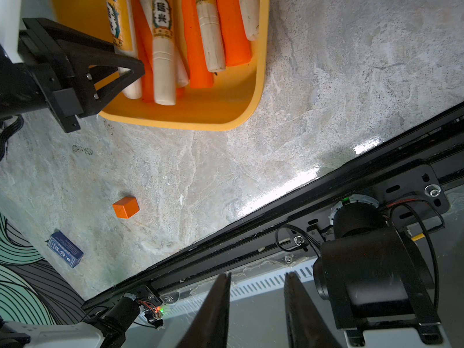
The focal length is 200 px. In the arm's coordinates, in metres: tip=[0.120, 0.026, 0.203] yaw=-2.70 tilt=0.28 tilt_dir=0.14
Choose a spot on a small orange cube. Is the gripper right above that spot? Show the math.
Small orange cube: at (126, 207)
Spot straight below the gripper: (293, 155)
Error right in the image ~ -0.308 m
Error up in the image ~ -0.119 m
Image right, in the arm's axes = (cos(yaw), sin(yaw)) = (cos(-2.70), sin(-2.70)) = (-0.904, -0.427)
Image up, in the arm's axes = (-sin(yaw), cos(yaw)) = (0.427, -0.904)
Move = error right * image right + error up * image up = -0.308 * (-0.904, -0.427) + (-0.119) * (0.427, -0.904) = (0.228, 0.239) m
Goal = tip + move = (0.120, 0.026) + (0.228, 0.239) = (0.348, 0.265) m
Distance to move = sqrt(0.228**2 + 0.239**2) = 0.330 m
Lined up (within 0.02 m)? 0.330 >= 0.02, so no
